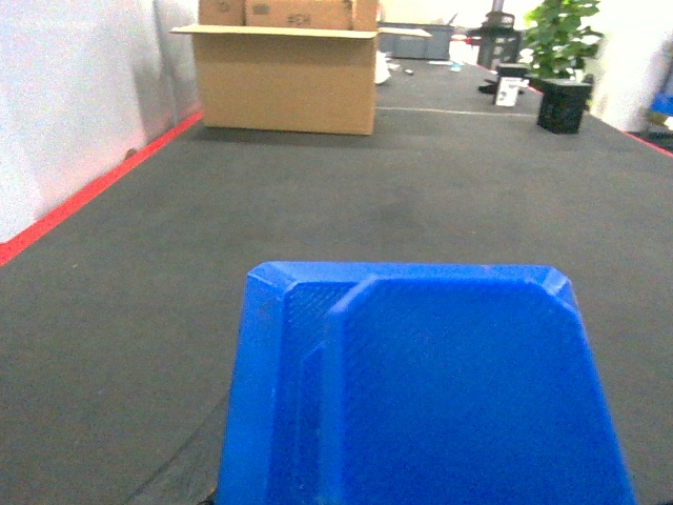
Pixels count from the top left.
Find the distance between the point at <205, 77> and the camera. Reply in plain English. Relative to the camera, the point at <205, 77> sits at a depth of 1082 mm.
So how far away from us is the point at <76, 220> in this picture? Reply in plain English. The point at <76, 220> appears at a camera distance of 679 mm.
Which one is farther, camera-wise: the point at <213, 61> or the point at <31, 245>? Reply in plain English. Of the point at <213, 61> and the point at <31, 245>, the more distant from the viewpoint is the point at <213, 61>.
